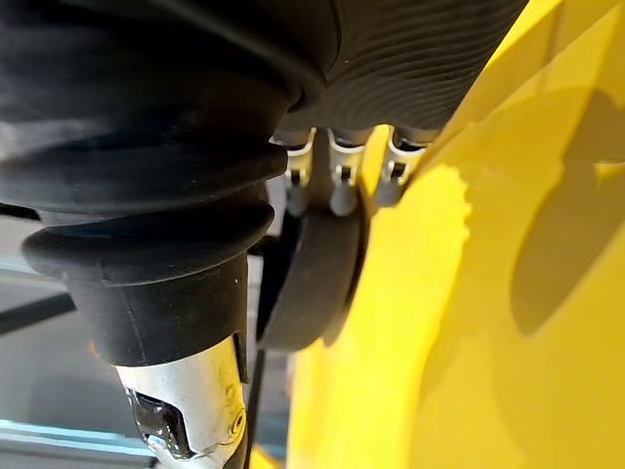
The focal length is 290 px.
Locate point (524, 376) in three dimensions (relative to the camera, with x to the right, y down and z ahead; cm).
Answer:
(7.8, 4.6, 10.5)

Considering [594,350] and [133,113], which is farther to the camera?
[594,350]

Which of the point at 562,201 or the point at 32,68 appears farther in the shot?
the point at 562,201

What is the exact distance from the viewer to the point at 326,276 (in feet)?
0.756

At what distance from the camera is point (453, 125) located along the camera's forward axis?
14.8cm

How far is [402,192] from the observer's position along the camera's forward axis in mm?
175

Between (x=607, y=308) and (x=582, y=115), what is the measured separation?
0.060m

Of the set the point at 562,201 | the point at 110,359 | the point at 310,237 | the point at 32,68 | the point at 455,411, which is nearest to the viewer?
the point at 32,68

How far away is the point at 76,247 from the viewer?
54mm

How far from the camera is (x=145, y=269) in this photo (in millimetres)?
55

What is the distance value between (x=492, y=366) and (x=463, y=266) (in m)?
0.043

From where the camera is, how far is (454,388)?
137 mm

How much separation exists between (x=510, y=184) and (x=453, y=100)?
5.6 centimetres

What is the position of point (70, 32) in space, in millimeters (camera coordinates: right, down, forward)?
(-30, -27, 37)

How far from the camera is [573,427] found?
88 millimetres

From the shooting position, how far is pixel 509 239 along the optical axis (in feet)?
0.379

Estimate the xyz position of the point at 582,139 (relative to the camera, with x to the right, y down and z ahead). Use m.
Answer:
(0.087, -0.034, 0.092)

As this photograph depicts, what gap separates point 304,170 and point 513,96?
0.091 meters

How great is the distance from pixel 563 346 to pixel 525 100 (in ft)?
0.293

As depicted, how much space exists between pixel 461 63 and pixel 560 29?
0.231 feet

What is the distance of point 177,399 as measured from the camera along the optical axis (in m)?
0.080

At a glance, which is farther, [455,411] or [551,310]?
[455,411]

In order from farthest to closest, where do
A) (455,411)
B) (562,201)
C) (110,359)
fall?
1. (455,411)
2. (562,201)
3. (110,359)
